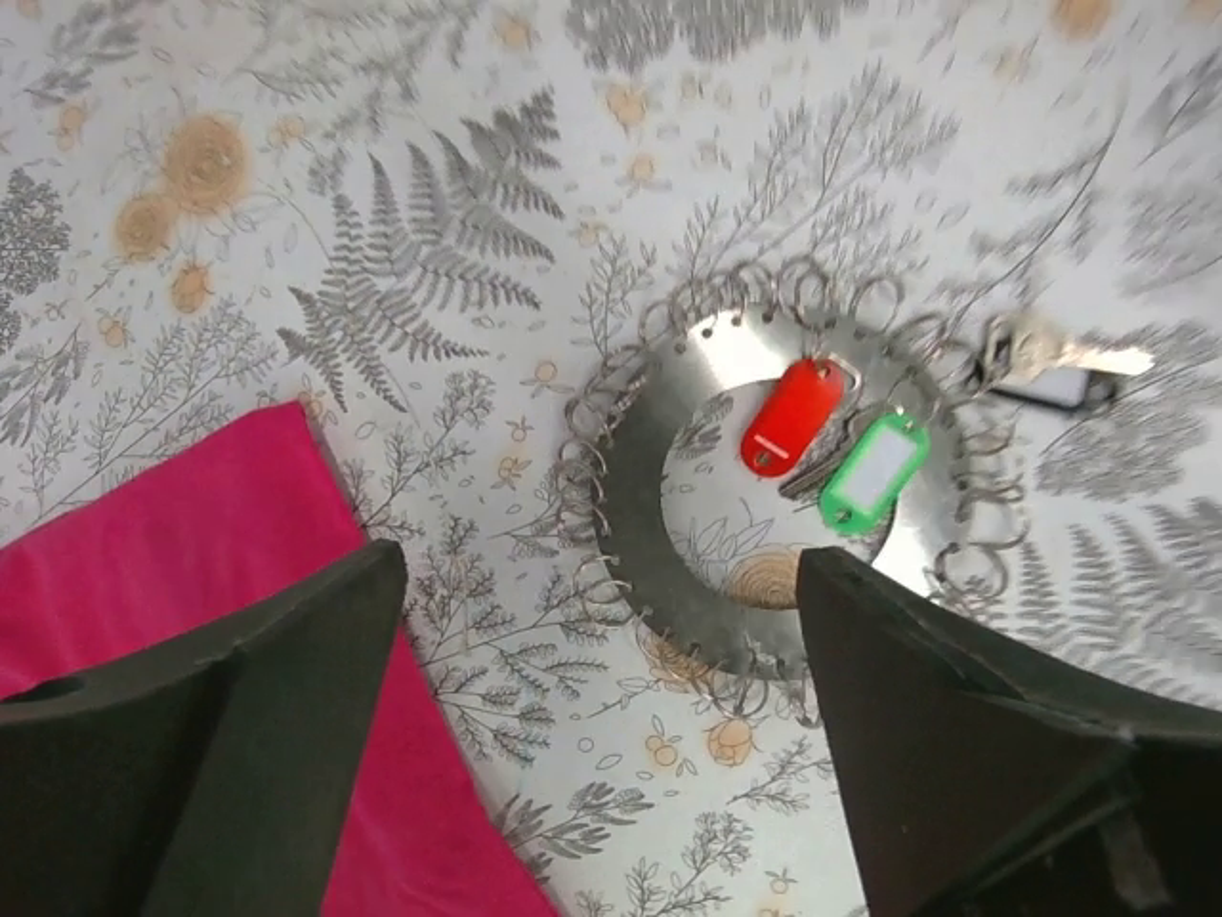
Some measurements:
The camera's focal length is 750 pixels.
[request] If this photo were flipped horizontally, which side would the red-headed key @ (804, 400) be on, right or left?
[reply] left
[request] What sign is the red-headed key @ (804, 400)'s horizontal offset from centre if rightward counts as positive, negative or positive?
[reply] positive
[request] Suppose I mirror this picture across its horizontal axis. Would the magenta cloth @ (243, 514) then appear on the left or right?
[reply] left
